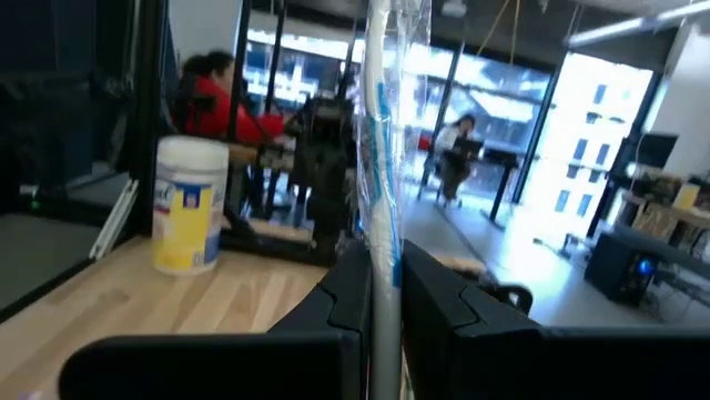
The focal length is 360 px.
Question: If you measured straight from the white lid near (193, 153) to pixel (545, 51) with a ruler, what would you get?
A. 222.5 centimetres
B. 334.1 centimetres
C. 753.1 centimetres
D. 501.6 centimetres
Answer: D.

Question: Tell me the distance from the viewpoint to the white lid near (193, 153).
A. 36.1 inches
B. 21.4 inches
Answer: B.

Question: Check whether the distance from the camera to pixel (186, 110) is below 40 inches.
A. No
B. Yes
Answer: A.

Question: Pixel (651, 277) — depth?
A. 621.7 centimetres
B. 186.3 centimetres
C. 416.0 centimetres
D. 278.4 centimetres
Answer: D.

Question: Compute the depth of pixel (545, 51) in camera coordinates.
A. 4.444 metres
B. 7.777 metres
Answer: A.

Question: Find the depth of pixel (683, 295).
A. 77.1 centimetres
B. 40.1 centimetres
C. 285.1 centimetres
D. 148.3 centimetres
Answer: C.

